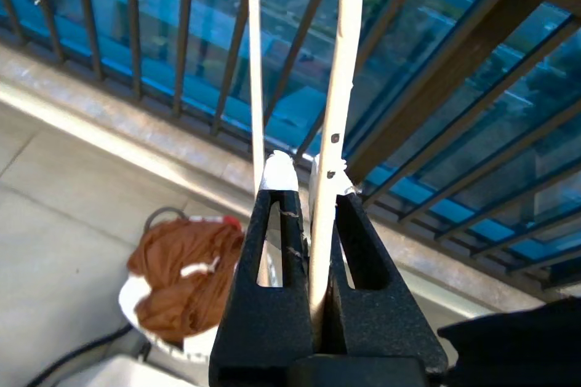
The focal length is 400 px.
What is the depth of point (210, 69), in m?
1.036
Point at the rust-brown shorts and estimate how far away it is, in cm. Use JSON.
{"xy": [180, 278], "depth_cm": 91.7}
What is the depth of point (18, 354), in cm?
113.3
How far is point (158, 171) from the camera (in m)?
1.370
